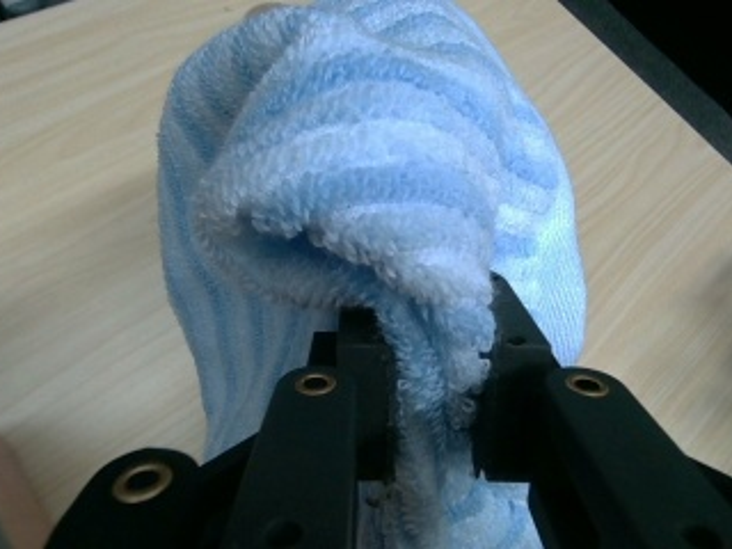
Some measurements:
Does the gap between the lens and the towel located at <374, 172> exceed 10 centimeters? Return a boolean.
False

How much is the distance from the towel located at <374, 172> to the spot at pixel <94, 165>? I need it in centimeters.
Approximately 29.4 centimeters

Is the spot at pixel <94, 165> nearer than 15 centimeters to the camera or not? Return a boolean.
False

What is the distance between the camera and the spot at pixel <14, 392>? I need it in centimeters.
Approximately 25.6 centimeters

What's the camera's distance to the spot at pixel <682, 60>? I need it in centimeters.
Approximately 143.0 centimeters

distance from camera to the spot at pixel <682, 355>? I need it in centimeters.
Approximately 33.6 centimeters

